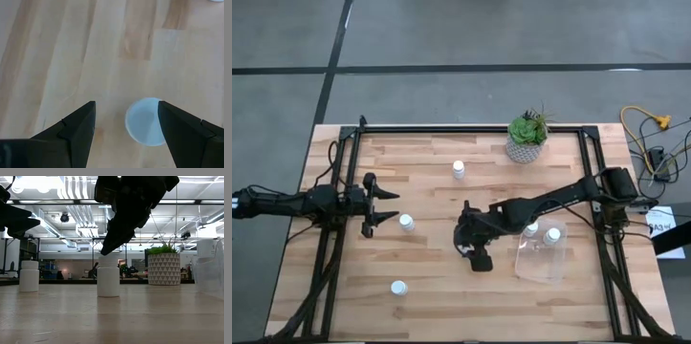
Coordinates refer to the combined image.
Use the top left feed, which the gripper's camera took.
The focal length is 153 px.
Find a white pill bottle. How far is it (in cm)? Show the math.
Location: (144, 122)
Edge pixels: (141, 99), (146, 145)
Span in pixels = sqrt((146 - 141)^2 + (145 - 99)^2) = 46 px
Real span ≈ 3.3 cm
Depth = focal length * real span / span in pixels = 153 * 3.3 / 46 = 11.0 cm
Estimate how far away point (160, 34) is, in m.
0.205
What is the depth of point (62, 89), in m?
0.200
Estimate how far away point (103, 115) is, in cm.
18.7
